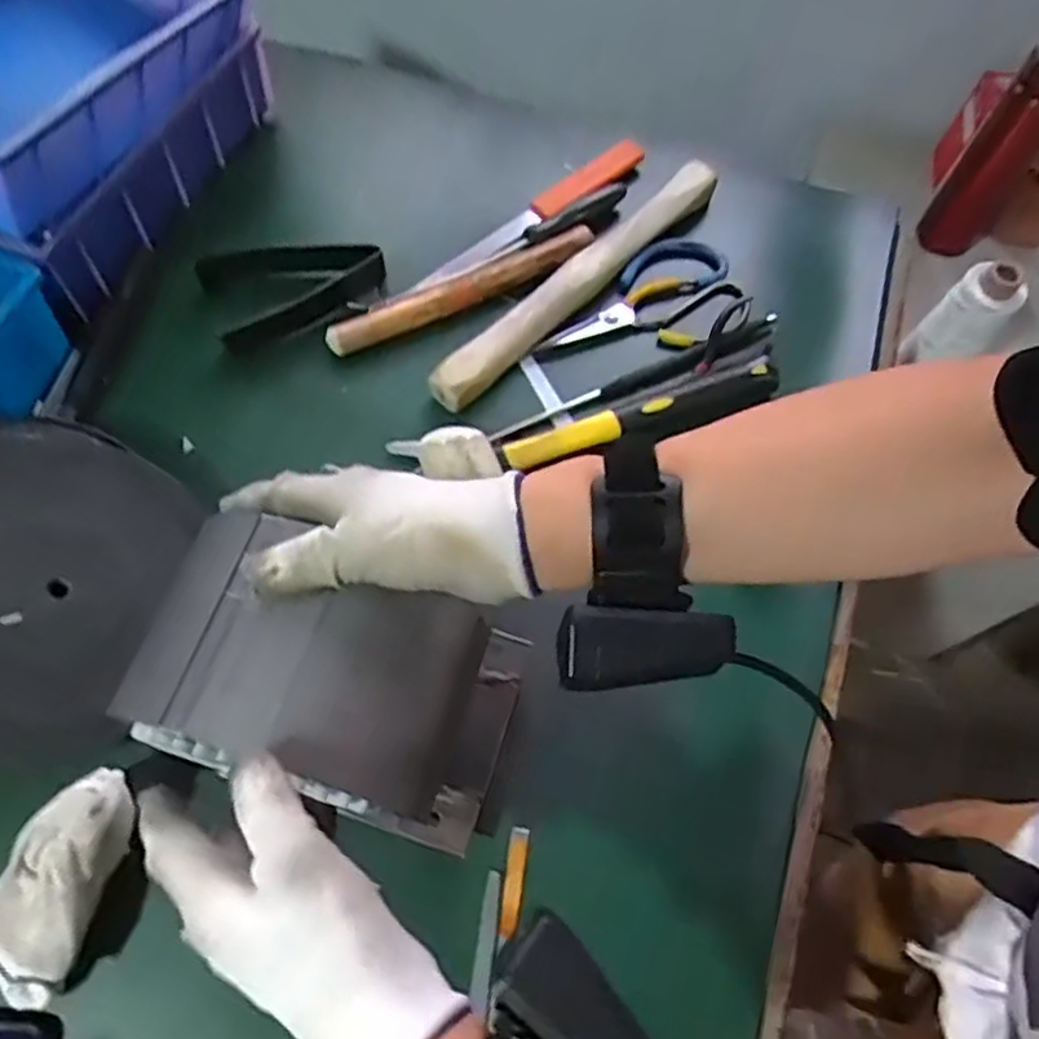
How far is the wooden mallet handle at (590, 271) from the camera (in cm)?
66.2
